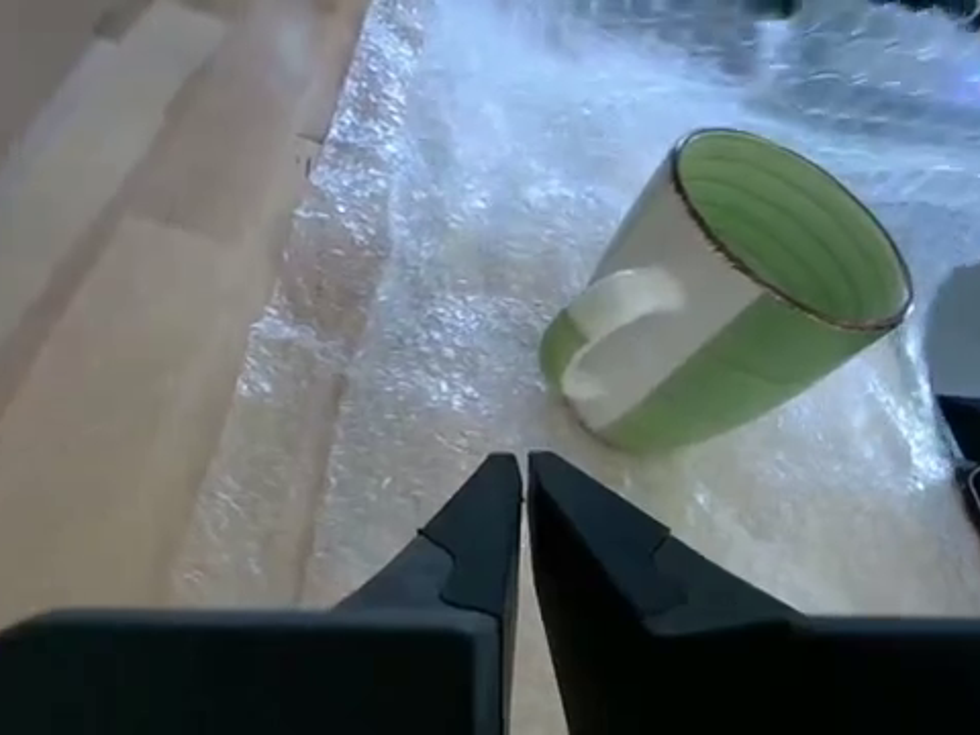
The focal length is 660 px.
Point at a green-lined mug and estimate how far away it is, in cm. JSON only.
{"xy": [750, 286], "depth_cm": 18.1}
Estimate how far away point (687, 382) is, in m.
0.211
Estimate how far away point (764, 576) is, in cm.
25.3
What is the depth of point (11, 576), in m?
0.171
